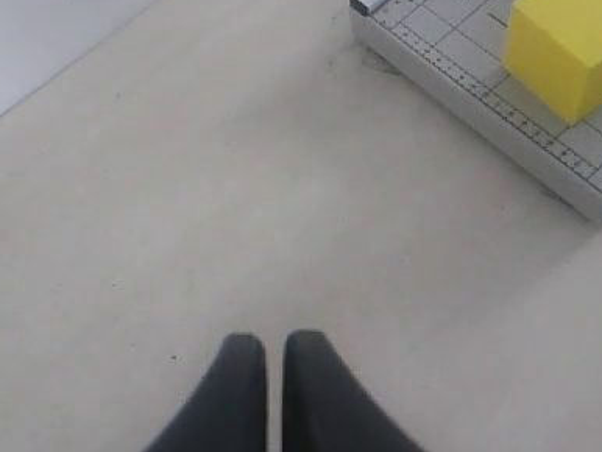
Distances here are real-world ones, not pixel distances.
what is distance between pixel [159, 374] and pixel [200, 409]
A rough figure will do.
about 40 cm
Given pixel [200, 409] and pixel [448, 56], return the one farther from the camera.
pixel [448, 56]
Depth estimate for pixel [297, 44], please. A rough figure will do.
about 56 cm
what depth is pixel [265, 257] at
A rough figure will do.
about 50 cm
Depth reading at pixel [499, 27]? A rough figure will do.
about 50 cm
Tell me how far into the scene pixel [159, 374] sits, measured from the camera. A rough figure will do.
about 47 cm
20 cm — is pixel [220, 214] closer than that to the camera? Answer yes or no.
no
